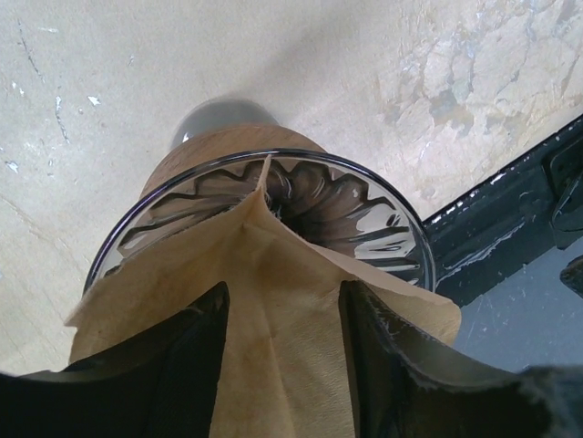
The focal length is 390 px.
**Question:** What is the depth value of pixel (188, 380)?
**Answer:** around 0.090 metres

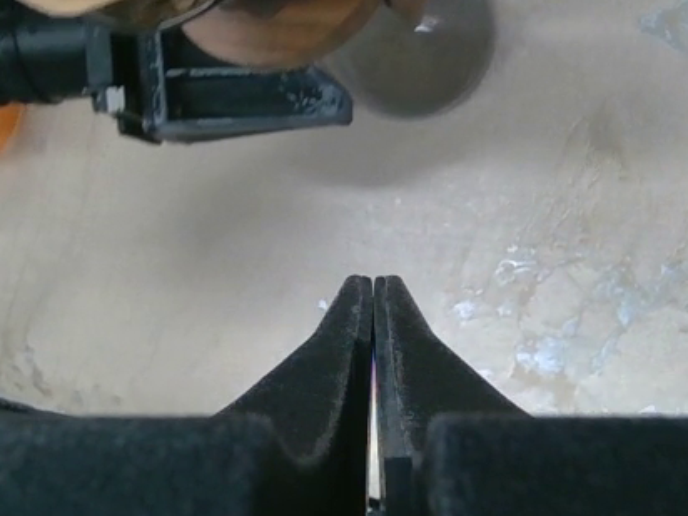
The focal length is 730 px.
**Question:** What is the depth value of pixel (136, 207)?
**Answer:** around 0.474 metres

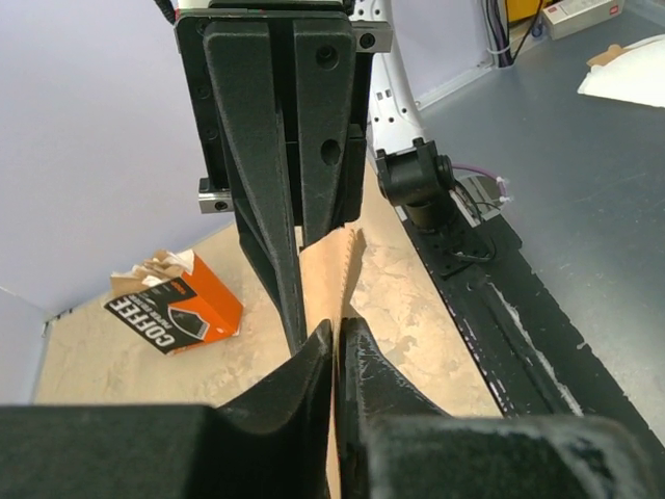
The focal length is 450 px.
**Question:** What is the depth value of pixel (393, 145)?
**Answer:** around 0.525 metres

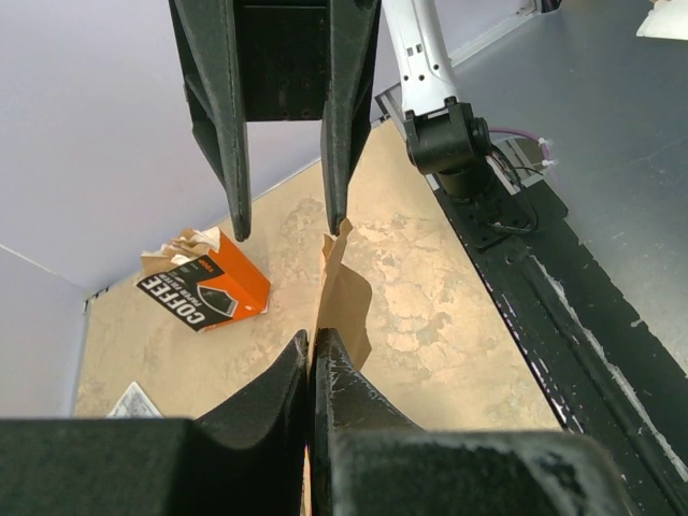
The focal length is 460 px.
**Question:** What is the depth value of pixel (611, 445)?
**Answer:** around 0.401 metres

